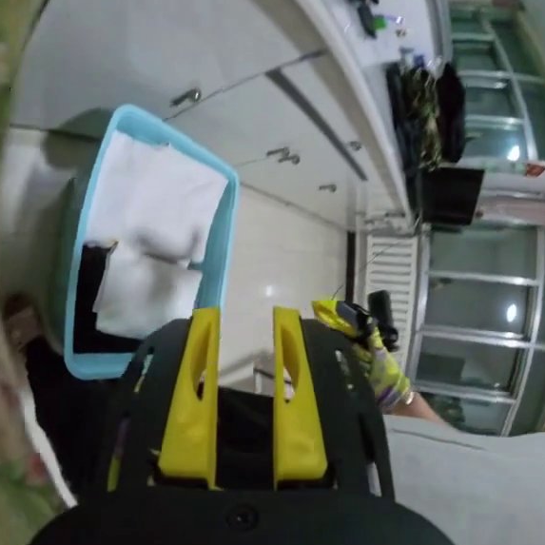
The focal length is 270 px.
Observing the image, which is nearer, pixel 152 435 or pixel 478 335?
pixel 152 435

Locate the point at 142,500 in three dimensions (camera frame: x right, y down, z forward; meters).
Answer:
(-0.028, 0.048, 0.040)

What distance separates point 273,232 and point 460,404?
2.598 m

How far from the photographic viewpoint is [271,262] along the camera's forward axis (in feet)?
4.837

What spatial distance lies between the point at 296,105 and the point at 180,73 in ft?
0.908

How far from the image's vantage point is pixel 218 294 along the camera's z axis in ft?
2.251

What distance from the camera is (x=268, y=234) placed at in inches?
57.18

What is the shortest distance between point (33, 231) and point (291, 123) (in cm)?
77.7

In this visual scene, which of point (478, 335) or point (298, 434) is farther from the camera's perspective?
point (478, 335)

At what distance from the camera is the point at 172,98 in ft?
1.770

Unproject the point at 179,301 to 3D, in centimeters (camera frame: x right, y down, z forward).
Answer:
(-24.0, 7.0, 66.4)

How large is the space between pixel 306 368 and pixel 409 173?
114.8 cm

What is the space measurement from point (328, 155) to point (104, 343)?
2.863ft

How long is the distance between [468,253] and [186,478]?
9.414 feet

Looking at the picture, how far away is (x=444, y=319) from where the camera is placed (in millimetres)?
2254

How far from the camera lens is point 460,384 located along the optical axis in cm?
220.0

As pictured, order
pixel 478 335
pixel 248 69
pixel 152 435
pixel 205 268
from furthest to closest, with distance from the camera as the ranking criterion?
pixel 478 335, pixel 205 268, pixel 248 69, pixel 152 435

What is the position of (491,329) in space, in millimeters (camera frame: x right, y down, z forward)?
(2096, 456, 2043)

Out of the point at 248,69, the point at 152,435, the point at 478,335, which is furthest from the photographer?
the point at 478,335

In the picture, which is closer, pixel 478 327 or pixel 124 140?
pixel 124 140

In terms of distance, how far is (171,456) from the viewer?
0.056 meters

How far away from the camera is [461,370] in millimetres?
2206

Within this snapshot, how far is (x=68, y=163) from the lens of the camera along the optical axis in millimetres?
643
